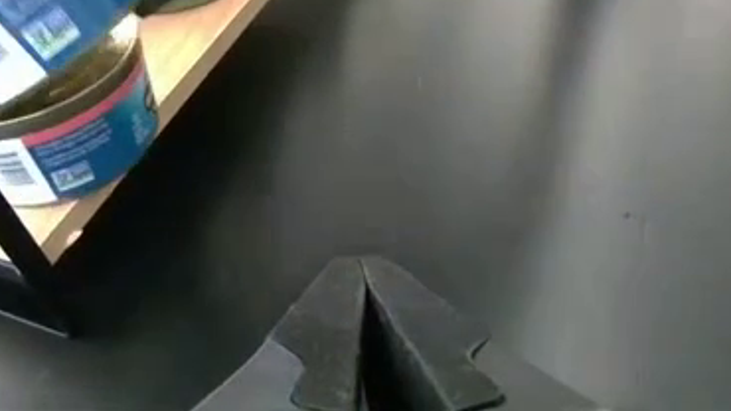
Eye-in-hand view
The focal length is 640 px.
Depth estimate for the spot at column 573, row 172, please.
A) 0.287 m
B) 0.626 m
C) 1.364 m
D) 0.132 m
A
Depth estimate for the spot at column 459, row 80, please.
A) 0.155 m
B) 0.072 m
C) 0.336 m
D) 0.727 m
C
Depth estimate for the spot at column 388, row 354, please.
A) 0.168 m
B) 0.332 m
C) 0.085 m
C
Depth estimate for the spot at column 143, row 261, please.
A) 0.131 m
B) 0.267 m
B
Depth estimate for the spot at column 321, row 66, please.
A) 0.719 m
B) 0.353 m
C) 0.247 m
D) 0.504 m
B
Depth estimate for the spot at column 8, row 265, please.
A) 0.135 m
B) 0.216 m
B
